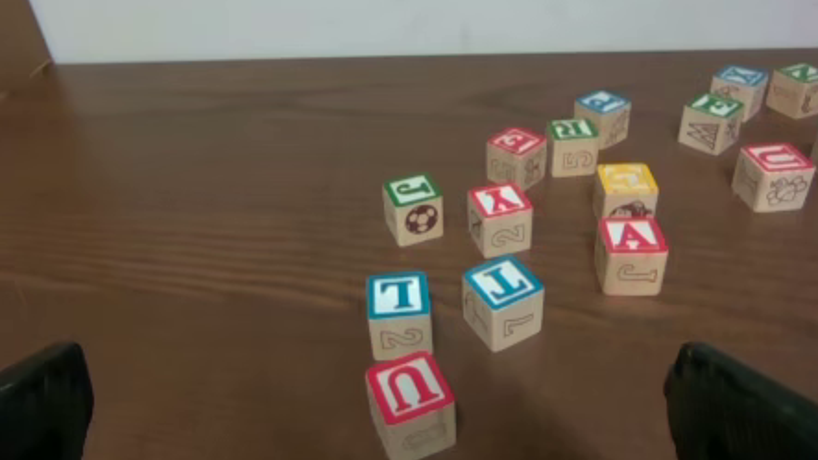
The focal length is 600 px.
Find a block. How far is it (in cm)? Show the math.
Pixel: (503, 287)
Opposite edges: (485, 265), (522, 339)
Apparent size = √((522 - 485)² + (339 - 265)²) = 83 px
True size ≈ 4.0 cm
Distance from the camera = focal length · true size / apparent size = 600 · 4.0 / 83 = 28.9 cm
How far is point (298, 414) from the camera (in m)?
0.280
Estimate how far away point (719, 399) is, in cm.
7.9
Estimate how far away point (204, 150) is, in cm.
50.0
